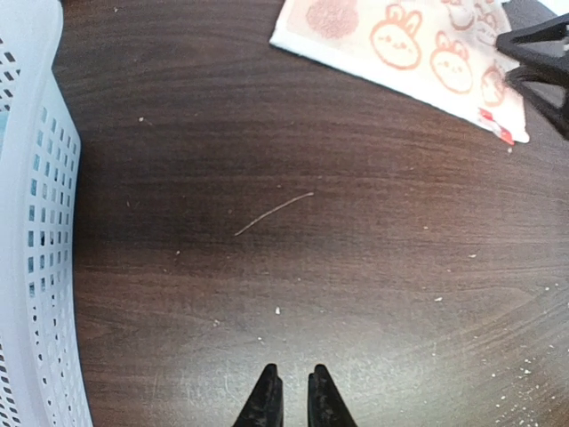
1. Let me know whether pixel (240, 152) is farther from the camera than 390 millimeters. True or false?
False.
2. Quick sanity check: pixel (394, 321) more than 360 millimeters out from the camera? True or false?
False.
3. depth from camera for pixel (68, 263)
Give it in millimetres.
148 millimeters.
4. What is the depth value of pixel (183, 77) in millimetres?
178 millimeters.
